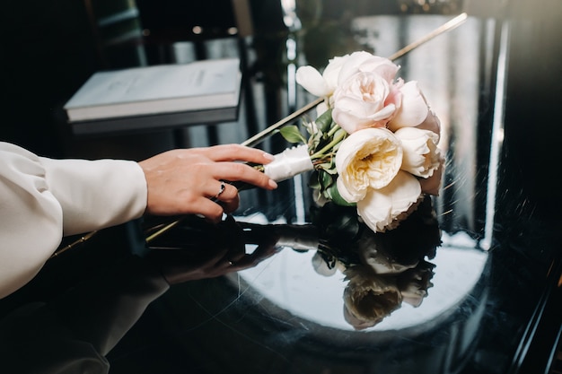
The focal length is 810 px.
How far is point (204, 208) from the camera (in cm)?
102.3
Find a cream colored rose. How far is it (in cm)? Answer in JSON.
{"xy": [367, 162], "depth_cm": 95.9}
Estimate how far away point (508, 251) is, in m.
0.95
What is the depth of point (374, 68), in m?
0.97
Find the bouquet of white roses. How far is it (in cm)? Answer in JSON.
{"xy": [364, 141], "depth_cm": 93.1}
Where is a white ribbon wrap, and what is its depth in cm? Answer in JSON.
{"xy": [289, 163], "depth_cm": 107.3}
